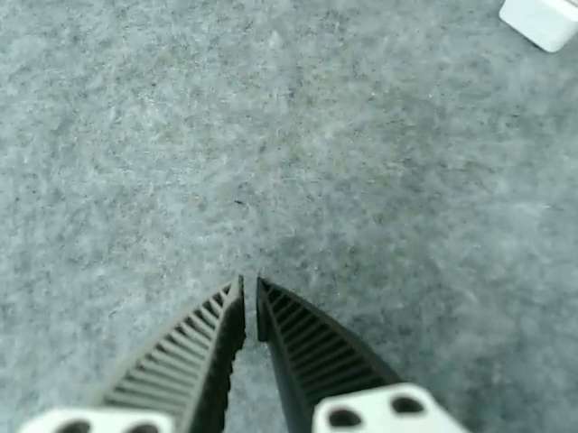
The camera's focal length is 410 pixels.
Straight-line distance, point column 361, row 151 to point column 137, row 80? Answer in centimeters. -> Straight line: 10.7 cm.
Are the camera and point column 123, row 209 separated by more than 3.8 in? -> yes
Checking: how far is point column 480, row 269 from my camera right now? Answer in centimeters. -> 15.0 cm from the camera.
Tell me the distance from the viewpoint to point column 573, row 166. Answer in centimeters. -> Roughly 15.8 cm from the viewpoint.
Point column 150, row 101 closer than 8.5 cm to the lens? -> no
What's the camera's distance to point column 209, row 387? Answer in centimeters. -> 8.5 cm from the camera.
